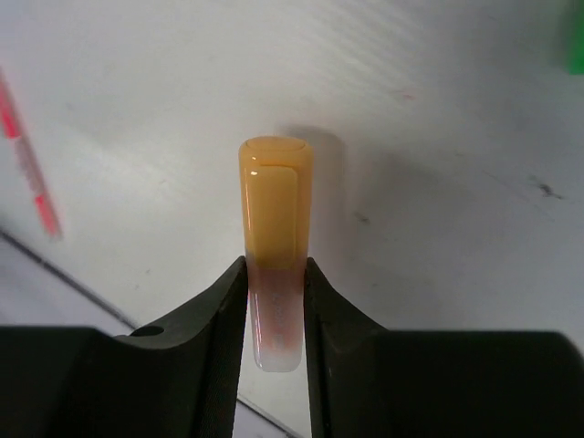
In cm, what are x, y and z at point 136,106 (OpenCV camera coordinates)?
(-7.3, -5.6, 16.7)

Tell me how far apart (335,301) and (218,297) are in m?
0.032

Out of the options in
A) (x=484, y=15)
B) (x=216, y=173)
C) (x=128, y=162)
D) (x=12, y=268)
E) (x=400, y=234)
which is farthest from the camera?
(x=12, y=268)

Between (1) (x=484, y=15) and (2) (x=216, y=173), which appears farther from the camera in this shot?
(2) (x=216, y=173)

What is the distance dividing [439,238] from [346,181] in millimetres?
42

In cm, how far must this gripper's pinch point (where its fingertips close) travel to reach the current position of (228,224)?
5.0

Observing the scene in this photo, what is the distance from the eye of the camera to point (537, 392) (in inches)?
1.22

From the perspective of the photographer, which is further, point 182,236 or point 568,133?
point 182,236

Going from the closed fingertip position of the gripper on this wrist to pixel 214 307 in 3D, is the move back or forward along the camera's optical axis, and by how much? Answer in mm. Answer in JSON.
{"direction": "back", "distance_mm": 58}

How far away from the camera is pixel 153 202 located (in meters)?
0.206

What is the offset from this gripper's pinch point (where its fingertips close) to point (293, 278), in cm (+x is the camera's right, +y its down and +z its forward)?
(0.7, 0.4, -1.5)

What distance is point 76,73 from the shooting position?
0.172 metres

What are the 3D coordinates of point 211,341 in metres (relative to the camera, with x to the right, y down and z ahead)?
(-0.017, 0.025, 0.076)

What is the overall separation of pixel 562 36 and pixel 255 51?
8.9 centimetres

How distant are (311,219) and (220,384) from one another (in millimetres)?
88

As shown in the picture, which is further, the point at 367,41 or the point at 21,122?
the point at 21,122

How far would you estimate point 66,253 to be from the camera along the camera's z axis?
1.028 feet

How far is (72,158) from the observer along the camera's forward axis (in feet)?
0.715

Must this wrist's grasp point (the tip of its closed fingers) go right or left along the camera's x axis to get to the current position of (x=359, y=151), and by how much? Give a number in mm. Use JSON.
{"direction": "right", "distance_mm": 31}

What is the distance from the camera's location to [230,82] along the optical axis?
0.137 meters

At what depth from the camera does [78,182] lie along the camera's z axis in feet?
0.760

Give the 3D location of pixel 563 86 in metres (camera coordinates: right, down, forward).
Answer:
(0.071, -0.036, 0.092)

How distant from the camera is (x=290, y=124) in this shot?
0.136m

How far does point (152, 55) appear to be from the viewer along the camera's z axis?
146mm

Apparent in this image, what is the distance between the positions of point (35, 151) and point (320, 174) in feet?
0.669

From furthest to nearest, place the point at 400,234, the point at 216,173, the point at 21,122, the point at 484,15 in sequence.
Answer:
the point at 21,122 > the point at 216,173 > the point at 400,234 > the point at 484,15

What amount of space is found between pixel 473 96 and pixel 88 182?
0.222 meters
